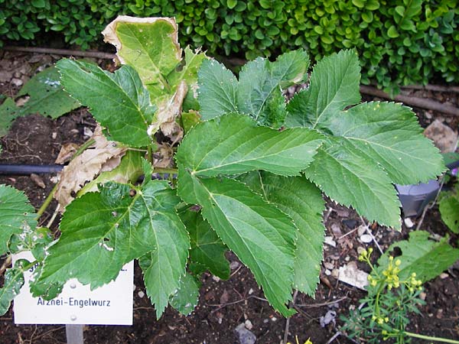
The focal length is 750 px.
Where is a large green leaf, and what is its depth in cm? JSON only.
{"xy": [360, 141], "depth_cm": 74.4}
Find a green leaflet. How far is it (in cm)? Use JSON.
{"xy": [121, 238], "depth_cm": 65.3}
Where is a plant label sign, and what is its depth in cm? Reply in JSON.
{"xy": [77, 302], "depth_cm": 76.7}
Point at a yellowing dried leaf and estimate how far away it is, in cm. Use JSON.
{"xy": [88, 167], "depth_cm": 79.8}
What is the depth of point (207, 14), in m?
1.170
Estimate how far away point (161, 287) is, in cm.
64.2
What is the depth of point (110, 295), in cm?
76.9
